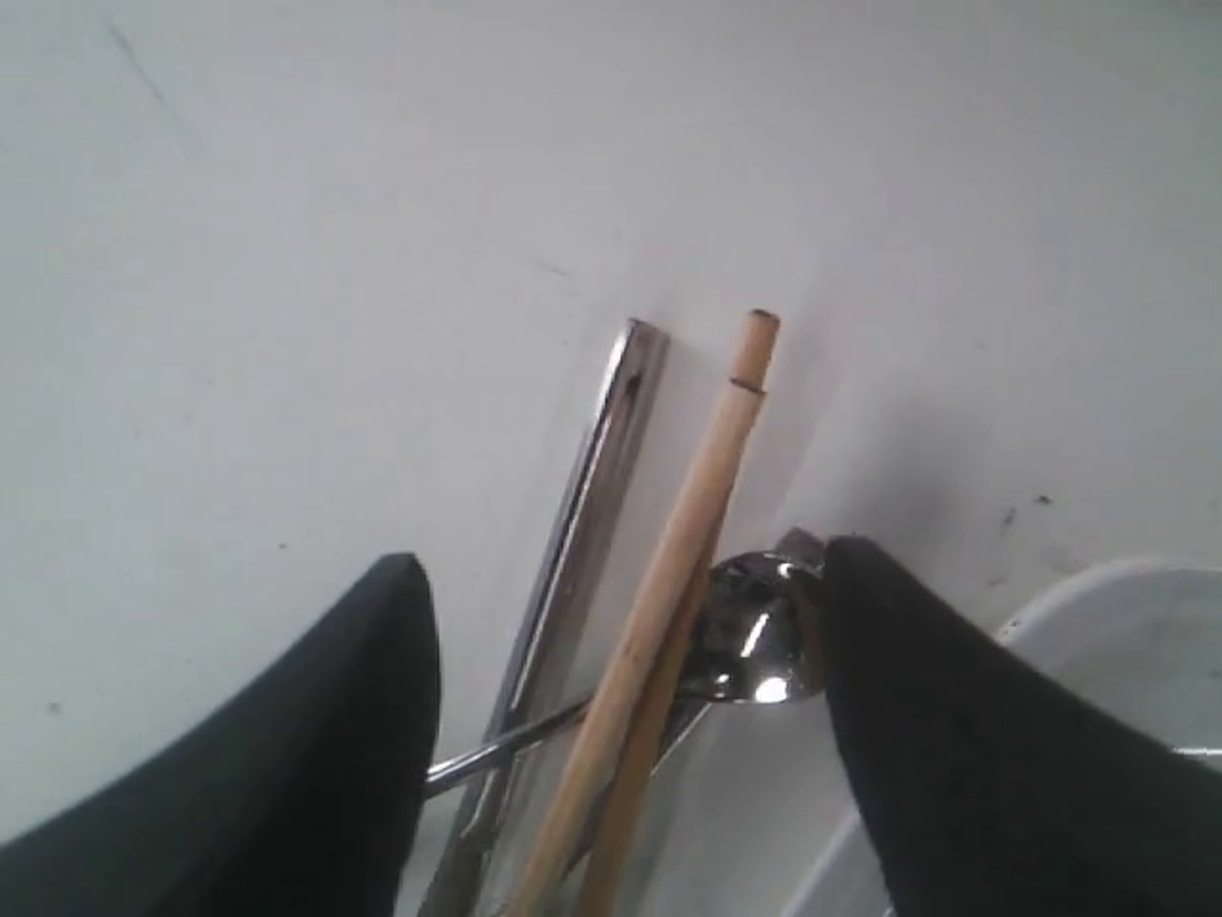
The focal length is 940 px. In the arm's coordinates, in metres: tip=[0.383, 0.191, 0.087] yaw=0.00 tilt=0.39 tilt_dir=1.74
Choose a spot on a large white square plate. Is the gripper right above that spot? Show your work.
Large white square plate: at (1117, 619)
Going straight down, the gripper lands at: (625, 576)
Offset right in the picture ~ 0.098 m
Offset up in the picture ~ -0.005 m
Picture right, in the arm's axes = (cos(yaw), sin(yaw)) = (cos(0.00), sin(0.00)) = (1.000, 0.000)
Picture up, in the arm's axes = (-sin(yaw), cos(yaw)) = (0.000, 1.000)
Move = offset right * picture right + offset up * picture up = 0.098 * (1.000, 0.000) + (-0.005) * (0.000, 1.000) = (0.098, -0.005) m
Target = tip + move = (0.383, 0.191) + (0.098, -0.005) = (0.481, 0.186) m
Length of the move = sqrt(0.098**2 + (-0.005)**2) = 0.098 m
Lined up (within 0.02 m)? 0.098 >= 0.02, so no
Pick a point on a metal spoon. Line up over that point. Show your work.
Metal spoon: at (758, 637)
Going straight down, the gripper lands at: (625, 576)
Offset right in the picture ~ 0.026 m
Offset up in the picture ~ -0.009 m
Picture right, in the arm's axes = (cos(yaw), sin(yaw)) = (cos(0.00), sin(0.00)) = (1.000, 0.000)
Picture up, in the arm's axes = (-sin(yaw), cos(yaw)) = (0.000, 1.000)
Move = offset right * picture right + offset up * picture up = 0.026 * (1.000, 0.000) + (-0.009) * (0.000, 1.000) = (0.026, -0.009) m
Target = tip + move = (0.383, 0.191) + (0.026, -0.009) = (0.409, 0.182) m
Length of the move = sqrt(0.026**2 + (-0.009)**2) = 0.028 m
Lined up already (within 0.02 m)? 0.028 >= 0.02, so no
